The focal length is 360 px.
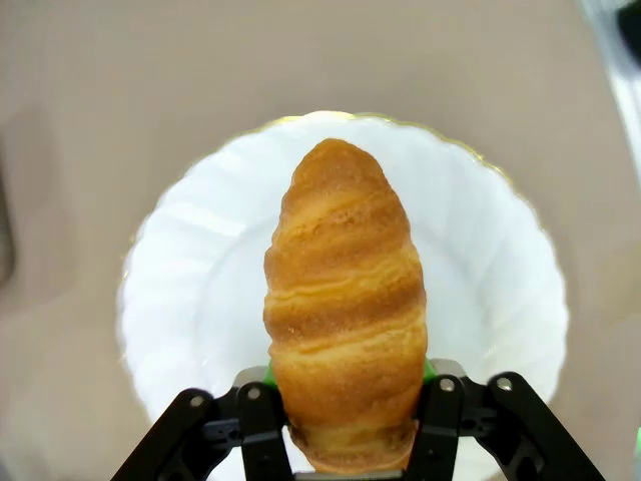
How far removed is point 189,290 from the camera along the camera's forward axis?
147 mm

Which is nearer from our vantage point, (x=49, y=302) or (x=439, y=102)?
(x=439, y=102)

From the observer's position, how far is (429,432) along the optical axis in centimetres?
8.2

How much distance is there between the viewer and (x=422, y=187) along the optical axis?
0.13 m

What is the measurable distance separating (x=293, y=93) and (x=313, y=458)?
0.14m

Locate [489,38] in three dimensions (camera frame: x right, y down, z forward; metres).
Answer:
(0.076, -0.093, 0.132)

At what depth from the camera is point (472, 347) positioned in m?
0.14

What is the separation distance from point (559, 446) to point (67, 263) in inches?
8.73

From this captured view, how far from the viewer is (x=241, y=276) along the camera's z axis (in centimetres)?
14.4

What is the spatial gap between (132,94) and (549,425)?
0.21 meters

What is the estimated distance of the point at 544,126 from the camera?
0.446ft

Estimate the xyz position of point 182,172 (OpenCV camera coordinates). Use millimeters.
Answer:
(-60, -32, 150)

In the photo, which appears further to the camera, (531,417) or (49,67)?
(49,67)

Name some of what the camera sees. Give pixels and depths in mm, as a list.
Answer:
- round white scalloped plate [189, 300]: 147 mm
- bread [347, 310]: 101 mm

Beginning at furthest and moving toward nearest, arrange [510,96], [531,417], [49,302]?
[49,302]
[510,96]
[531,417]

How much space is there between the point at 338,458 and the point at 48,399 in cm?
20.6

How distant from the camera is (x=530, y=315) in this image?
0.13 m

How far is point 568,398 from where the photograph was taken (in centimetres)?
15.1
